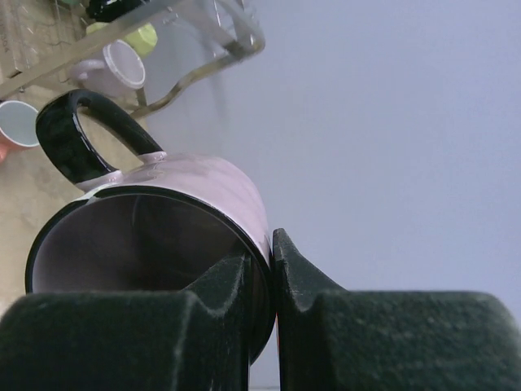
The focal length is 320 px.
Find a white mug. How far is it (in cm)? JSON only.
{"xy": [112, 72], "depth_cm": 58.3}
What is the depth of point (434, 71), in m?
0.60
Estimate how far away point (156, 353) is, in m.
0.03
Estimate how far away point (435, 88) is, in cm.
60.2
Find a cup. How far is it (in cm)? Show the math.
Location: (19, 116)
Opposite edges: (19, 101), (19, 150)
Span in the image = 150 − 101 = 49 px
Real span ≈ 7.3 cm
Distance from the camera = focal length × real span ÷ span in the image = 320 × 7.3 ÷ 49 = 47.7 cm
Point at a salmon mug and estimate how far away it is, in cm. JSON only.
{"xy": [147, 228], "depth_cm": 16.4}
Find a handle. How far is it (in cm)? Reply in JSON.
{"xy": [80, 71], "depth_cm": 56.7}
